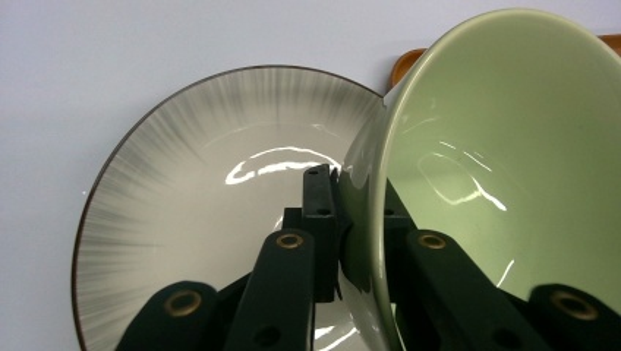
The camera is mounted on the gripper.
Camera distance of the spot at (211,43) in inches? 7.3 inches.
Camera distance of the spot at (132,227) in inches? 5.4 inches.
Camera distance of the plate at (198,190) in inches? 6.1 inches.
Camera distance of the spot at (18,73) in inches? 5.8 inches.
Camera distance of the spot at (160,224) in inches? 5.7 inches.
